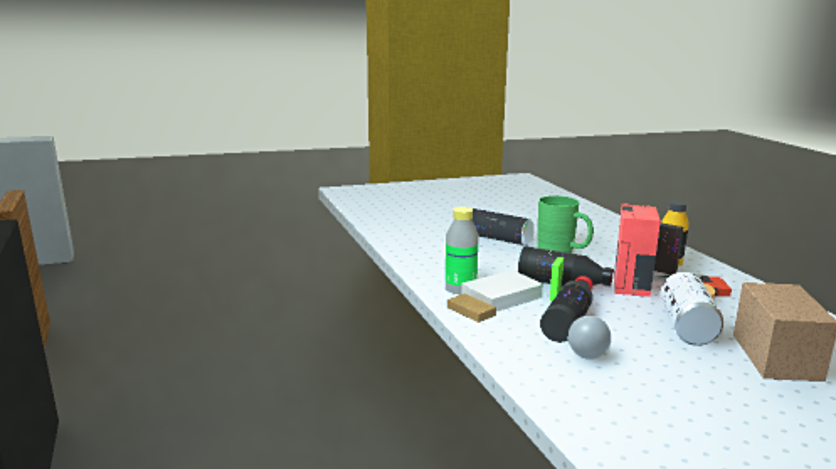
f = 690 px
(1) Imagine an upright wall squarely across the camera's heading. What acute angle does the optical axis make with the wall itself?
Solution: 72 deg
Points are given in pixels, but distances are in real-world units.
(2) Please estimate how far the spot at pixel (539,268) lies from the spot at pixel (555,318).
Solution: 19.7 cm
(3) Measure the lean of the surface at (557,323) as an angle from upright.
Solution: 0 deg
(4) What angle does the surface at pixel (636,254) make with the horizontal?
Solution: 90 deg
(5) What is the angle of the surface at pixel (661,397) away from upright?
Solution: 90 deg
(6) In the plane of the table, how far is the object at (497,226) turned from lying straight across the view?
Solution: 33 deg
